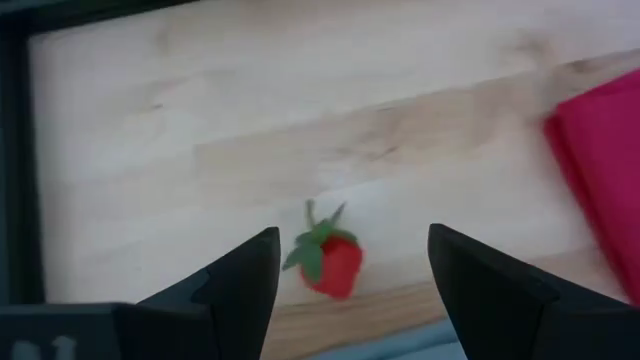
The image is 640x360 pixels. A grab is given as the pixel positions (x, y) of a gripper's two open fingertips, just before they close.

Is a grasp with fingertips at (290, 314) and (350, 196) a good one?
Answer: Yes

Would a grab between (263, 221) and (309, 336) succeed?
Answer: No

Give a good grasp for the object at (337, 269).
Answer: [[270, 244], [378, 268]]

